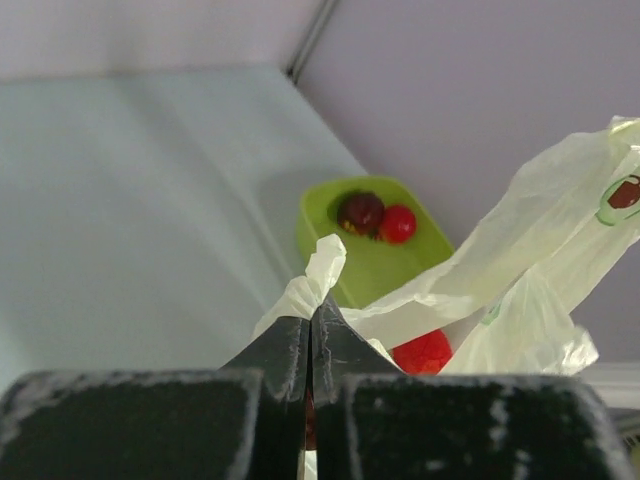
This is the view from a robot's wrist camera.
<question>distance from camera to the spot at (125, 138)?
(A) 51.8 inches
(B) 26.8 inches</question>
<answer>B</answer>
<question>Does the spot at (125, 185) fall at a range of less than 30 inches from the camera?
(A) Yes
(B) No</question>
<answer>A</answer>
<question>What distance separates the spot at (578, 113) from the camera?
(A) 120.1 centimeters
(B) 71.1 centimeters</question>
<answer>B</answer>
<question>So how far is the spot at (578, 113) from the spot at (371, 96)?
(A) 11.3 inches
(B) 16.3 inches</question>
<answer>B</answer>
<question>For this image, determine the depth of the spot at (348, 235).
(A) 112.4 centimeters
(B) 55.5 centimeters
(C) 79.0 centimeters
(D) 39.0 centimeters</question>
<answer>C</answer>
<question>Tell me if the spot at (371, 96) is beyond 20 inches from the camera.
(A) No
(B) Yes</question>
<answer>B</answer>
